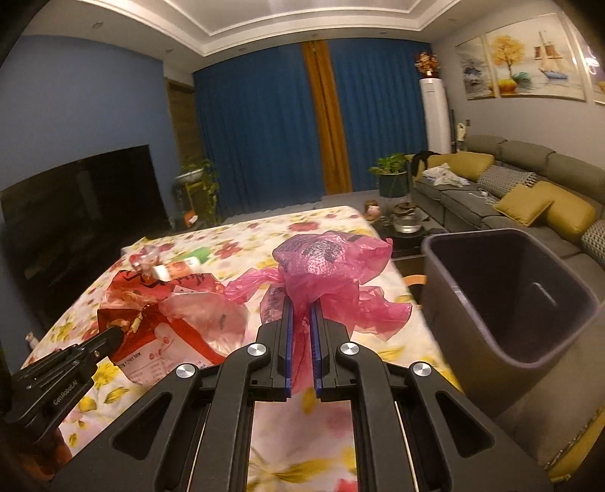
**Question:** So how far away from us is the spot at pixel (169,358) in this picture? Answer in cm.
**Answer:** approximately 16.2 centimeters

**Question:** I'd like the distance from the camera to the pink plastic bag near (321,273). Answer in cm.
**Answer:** approximately 12.0 centimeters

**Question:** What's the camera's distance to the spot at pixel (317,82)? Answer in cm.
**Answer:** approximately 261.8 centimeters

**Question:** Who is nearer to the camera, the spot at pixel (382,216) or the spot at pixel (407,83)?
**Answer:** the spot at pixel (382,216)

